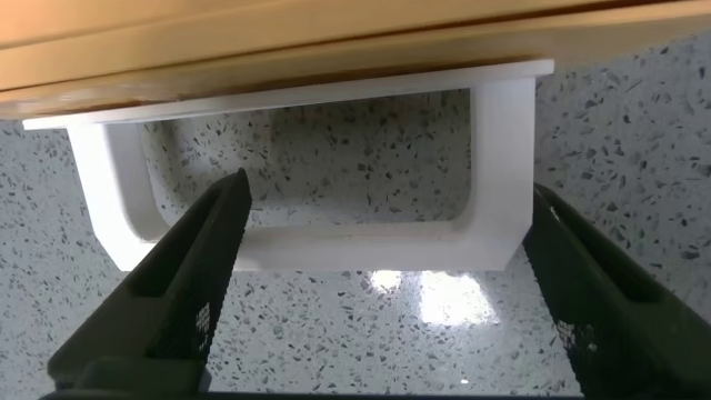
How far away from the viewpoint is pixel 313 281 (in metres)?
0.162

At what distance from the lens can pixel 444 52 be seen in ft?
0.225

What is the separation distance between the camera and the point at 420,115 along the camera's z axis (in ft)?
0.448

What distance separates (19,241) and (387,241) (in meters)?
0.206

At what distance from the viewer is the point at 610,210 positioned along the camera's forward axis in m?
0.132

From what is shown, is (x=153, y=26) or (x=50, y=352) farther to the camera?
(x=50, y=352)

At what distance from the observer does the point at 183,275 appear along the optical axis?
79mm

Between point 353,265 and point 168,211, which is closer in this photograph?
point 353,265

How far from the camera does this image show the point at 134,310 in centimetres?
7.0

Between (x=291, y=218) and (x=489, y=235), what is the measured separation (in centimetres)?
8.5

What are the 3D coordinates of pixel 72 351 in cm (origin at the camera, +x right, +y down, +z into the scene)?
(-5.0, 2.6, 6.4)

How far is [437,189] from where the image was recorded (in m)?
0.142

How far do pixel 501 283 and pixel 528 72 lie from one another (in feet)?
0.304

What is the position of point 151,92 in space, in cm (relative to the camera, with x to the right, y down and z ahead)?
(-4.9, -2.7, 8.7)

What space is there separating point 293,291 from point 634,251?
0.138m

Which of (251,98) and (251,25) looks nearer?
(251,25)

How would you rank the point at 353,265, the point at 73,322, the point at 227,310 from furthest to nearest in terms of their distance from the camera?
1. the point at 73,322
2. the point at 227,310
3. the point at 353,265

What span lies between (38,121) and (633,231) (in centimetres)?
20.1

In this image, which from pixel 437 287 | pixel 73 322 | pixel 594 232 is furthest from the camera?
pixel 73 322

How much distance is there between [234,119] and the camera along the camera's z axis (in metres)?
0.152

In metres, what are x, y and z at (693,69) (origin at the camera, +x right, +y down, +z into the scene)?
(0.113, -0.044, 0.118)

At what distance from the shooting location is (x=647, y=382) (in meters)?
0.065

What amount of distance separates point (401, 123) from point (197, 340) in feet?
0.328
